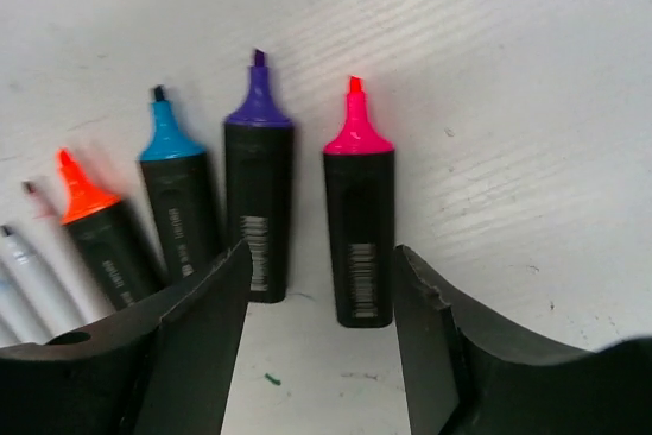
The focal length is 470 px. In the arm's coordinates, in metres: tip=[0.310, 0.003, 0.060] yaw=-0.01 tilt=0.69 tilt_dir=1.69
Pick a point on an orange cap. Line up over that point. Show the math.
Orange cap: pixel (90, 199)
Going straight down, the gripper lands at: (332, 232)
Offset right in the image ≈ -0.098 m
Offset up in the image ≈ 0.010 m
Image right, in the arm's axes = (cos(yaw), sin(yaw)) = (cos(-0.01), sin(-0.01)) = (1.000, -0.010)
Image up, in the arm's axes = (-sin(yaw), cos(yaw)) = (0.010, 1.000)
Move = offset right × image right + offset up × image up = -0.098 × (1.000, -0.010) + 0.010 × (0.010, 1.000) = (-0.098, 0.011) m
New position = tip + move = (0.310, 0.003) + (-0.098, 0.011) = (0.212, 0.014) m
Length of the move = √((-0.098)² + 0.011²) = 0.099 m
Lined up to begin with (within 0.02 m)? 0.099 ≥ 0.02, so no
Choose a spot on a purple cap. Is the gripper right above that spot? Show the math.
Purple cap: pixel (259, 112)
Going straight down, the gripper lands at: (332, 232)
Offset right in the image ≈ -0.027 m
Offset up in the image ≈ 0.045 m
Image right, in the arm's axes = (cos(yaw), sin(yaw)) = (cos(-0.01), sin(-0.01)) = (1.000, -0.010)
Image up, in the arm's axes = (-sin(yaw), cos(yaw)) = (0.010, 1.000)
Move = offset right × image right + offset up × image up = -0.027 × (1.000, -0.010) + 0.045 × (0.010, 1.000) = (-0.027, 0.045) m
New position = tip + move = (0.310, 0.003) + (-0.027, 0.045) = (0.283, 0.048) m
Length of the move = √((-0.027)² + 0.045²) = 0.052 m
Lined up (within 0.02 m)? 0.052 ≥ 0.02, so no
